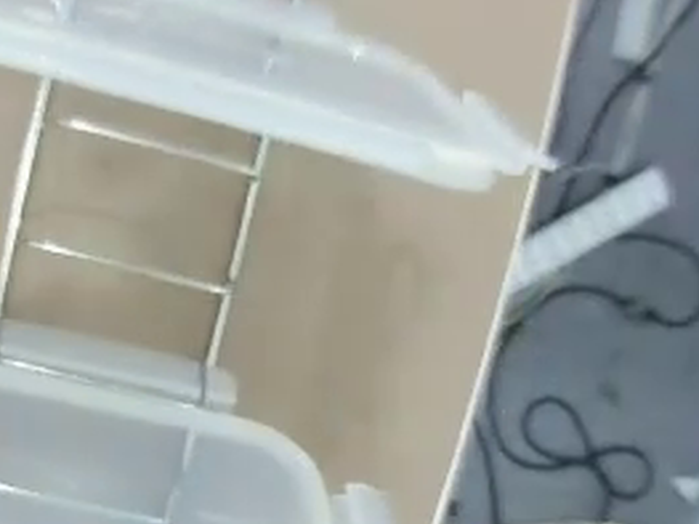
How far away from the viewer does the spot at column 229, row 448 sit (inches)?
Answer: The spot at column 229, row 448 sits about 14.3 inches away.
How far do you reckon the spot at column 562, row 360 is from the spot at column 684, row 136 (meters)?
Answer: 0.400 meters
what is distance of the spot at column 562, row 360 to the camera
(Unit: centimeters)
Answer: It's 146.3 centimeters away.
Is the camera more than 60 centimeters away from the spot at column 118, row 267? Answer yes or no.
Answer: No
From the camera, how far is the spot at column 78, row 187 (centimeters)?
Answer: It's roughly 37.5 centimeters from the lens.
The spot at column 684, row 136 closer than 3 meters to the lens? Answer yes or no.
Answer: Yes
